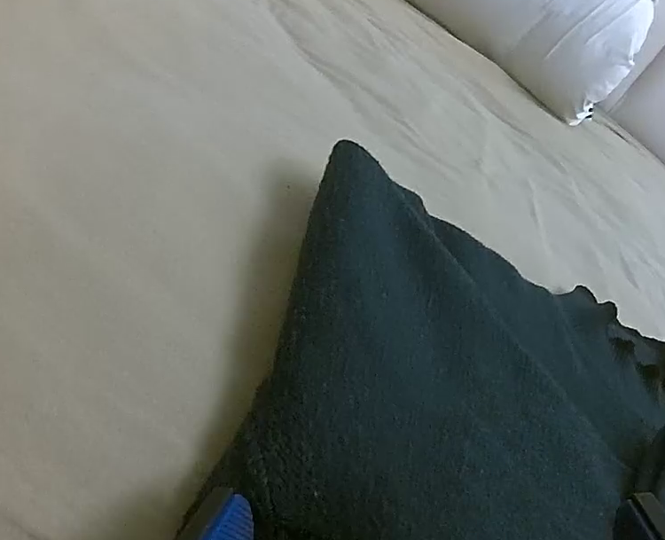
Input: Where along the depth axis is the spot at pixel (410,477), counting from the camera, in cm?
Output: 16.4
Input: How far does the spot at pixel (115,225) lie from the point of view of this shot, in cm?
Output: 18.6
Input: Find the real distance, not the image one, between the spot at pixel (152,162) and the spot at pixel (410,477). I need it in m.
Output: 0.161
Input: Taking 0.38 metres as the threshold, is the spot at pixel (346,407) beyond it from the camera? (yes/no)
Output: No.
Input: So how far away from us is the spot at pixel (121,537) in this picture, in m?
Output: 0.114
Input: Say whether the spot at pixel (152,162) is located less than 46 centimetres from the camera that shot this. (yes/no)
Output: Yes.
